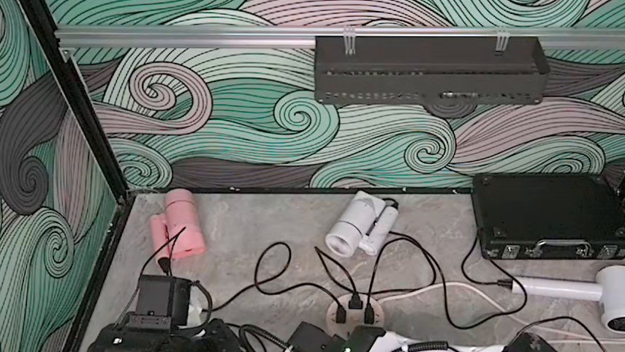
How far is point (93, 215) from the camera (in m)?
1.166
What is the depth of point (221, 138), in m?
1.182
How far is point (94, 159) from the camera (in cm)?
116.7
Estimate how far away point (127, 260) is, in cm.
111.4
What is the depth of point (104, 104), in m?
1.100
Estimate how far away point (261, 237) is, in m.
1.156
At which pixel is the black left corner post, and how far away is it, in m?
(70, 74), 1.015 m
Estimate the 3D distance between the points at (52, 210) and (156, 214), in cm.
21.1
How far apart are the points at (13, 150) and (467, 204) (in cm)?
90.1
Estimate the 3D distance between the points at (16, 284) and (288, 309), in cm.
46.9
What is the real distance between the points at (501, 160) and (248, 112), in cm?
58.1
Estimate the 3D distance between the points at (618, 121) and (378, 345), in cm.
82.5
